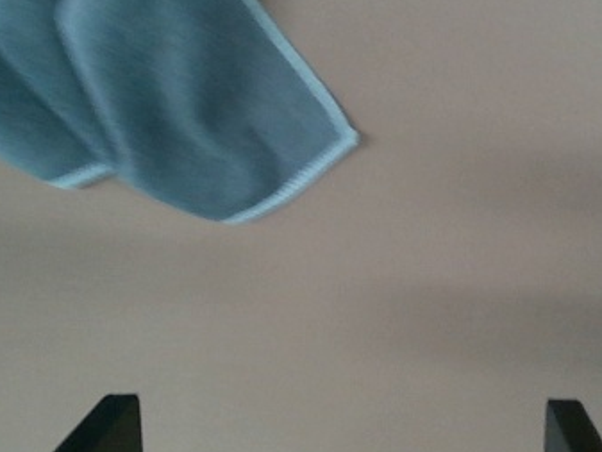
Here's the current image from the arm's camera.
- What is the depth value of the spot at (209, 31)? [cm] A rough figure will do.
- Roughly 31 cm.
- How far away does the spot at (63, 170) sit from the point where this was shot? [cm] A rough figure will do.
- The camera is 36 cm from the spot at (63, 170).
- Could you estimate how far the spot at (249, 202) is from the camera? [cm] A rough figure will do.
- About 36 cm from the camera.
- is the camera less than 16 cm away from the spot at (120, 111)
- no
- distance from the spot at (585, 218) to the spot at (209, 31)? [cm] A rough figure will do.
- I'd say 21 cm.
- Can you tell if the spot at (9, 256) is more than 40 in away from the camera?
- no
